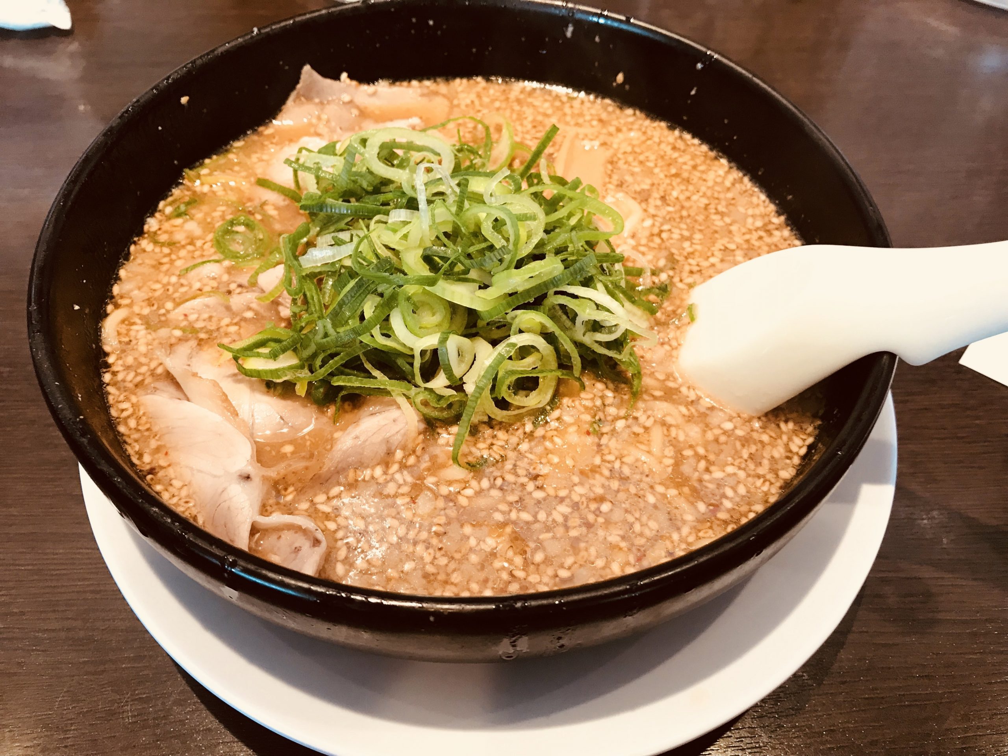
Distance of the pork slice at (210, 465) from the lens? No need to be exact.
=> 19 cm
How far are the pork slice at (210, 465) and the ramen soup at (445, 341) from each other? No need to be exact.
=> 6 cm
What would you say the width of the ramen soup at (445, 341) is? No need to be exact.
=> 16 cm
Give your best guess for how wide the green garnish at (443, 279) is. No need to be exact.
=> 10 cm
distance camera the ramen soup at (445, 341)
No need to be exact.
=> 19 cm
